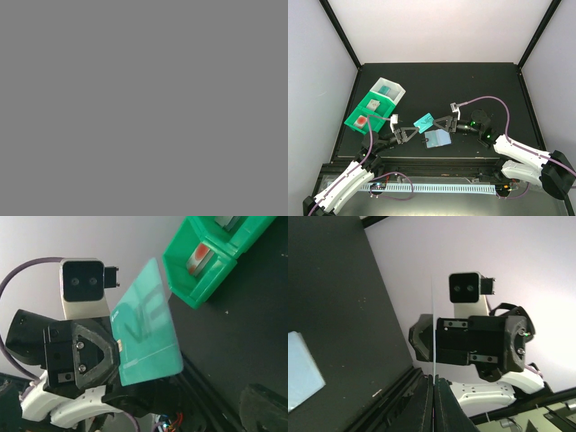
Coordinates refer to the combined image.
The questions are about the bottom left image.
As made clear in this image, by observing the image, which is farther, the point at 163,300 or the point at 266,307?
the point at 266,307

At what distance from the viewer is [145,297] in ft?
0.41

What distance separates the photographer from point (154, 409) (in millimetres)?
431

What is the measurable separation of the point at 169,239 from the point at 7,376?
0.63 m

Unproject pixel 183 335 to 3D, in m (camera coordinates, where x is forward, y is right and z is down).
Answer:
(0.547, 0.088, 0.025)

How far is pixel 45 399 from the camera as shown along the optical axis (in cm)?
44.2

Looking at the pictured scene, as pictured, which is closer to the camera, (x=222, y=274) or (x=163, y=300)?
(x=163, y=300)

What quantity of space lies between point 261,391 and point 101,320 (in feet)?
0.54

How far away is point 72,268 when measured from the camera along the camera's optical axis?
0.23 m

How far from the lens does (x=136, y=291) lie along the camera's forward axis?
0.14 m

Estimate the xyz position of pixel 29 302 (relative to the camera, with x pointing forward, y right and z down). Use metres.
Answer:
(0.651, -0.321, -0.061)

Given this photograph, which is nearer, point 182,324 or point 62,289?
point 62,289

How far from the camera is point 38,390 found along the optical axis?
43.6cm

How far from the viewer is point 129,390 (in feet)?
1.31

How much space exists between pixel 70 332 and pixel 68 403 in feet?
1.01

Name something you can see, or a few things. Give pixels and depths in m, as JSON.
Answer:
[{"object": "green bin", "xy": [175, 266], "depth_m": 0.568}]

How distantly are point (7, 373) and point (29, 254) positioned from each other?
36.9 centimetres

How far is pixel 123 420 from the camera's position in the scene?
693 mm
